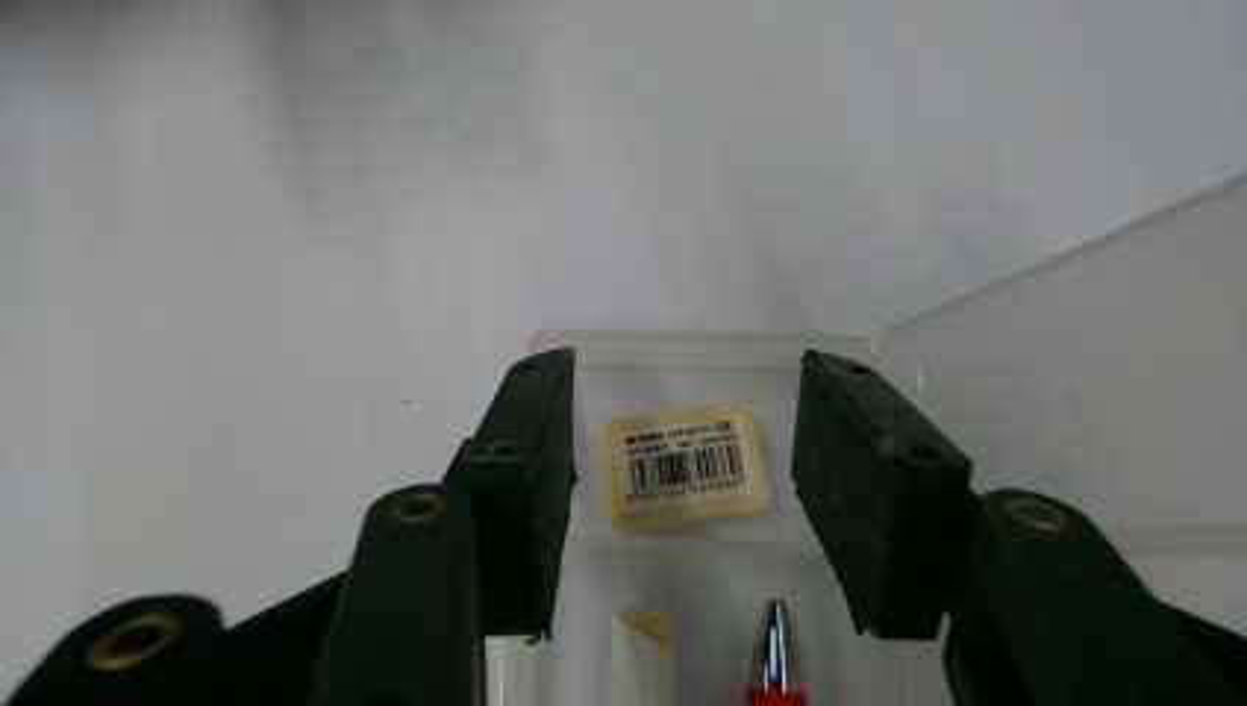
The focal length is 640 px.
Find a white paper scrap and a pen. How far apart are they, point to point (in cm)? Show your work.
White paper scrap: pixel (642, 648), depth ≈ 12.1 cm
Pen: pixel (769, 648), depth ≈ 12.4 cm
Difference in the image plane ≈ 2.5 cm
Depth difference = 12.4 − 12.1 = 0.3 cm
Distance = √(difference in the image plane² + depth difference²) = √(2.5² + 0.3²) = 2.5 cm
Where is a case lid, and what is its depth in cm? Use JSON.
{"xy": [1074, 398], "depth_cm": 12.9}
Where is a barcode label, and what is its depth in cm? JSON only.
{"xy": [686, 466], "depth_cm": 12.9}
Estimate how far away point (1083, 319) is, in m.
0.134
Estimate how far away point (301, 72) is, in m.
0.186
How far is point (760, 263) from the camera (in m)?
0.159
